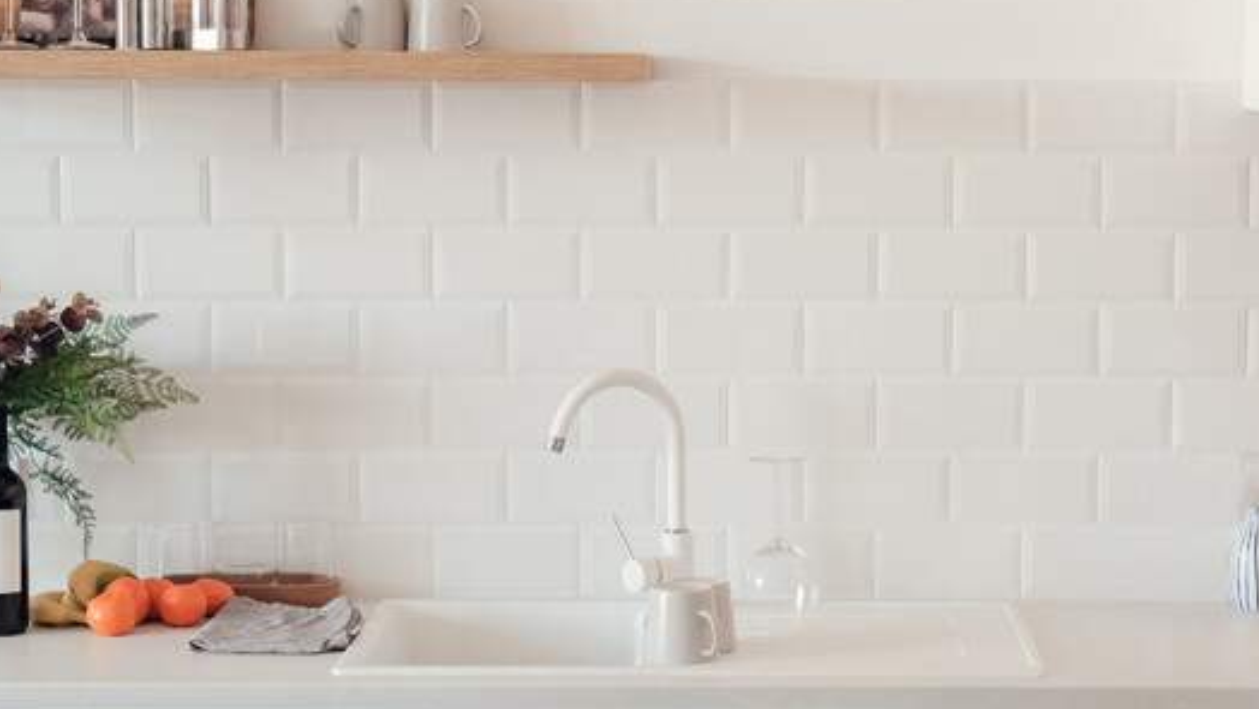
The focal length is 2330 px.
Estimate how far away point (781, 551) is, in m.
3.393
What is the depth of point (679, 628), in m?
3.107
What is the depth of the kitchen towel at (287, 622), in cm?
324.2
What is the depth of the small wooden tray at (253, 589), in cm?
345.2
